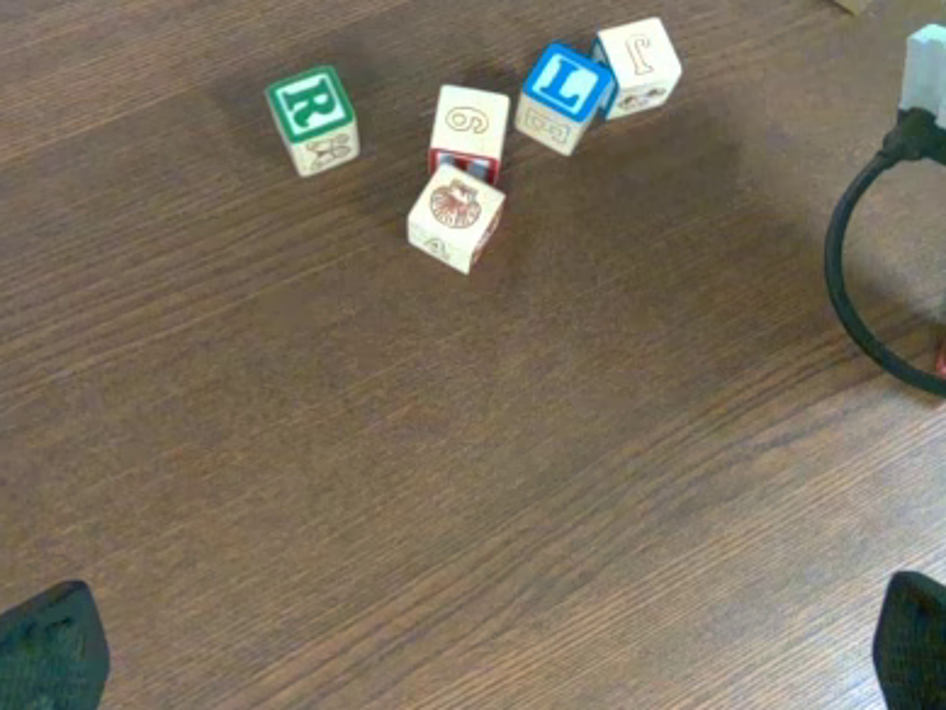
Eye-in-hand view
- Scanning the photo from top to bottom, do you reach the pale block at x=453, y=220 before the blue block at x=567, y=86?
= no
- If a printer prints this photo starting from its bottom edge, which of the blue block at x=567, y=86 or the pale block at x=453, y=220 gets printed first?
= the pale block
